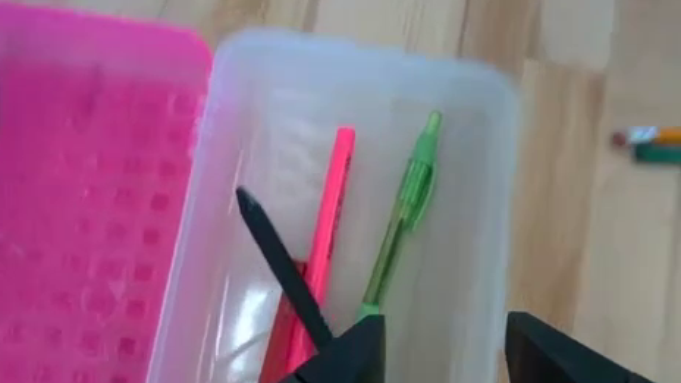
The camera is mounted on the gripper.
[request] If I tell you to grab whichever is farther right in the image, which do you take, the black pen seen at (283, 273) or the green pen seen at (402, 206)?
[reply] The green pen.
[request] If the green pen seen at (402, 206) shifted slightly right in the frame, would the horizontal distance between the green pen seen at (402, 206) and the black pen seen at (283, 273) shrink?
[reply] No.
[request] Looking from the bottom of the picture upward, is the black pen seen at (283, 273) seen earlier than the green pen seen at (402, 206)?
[reply] Yes.
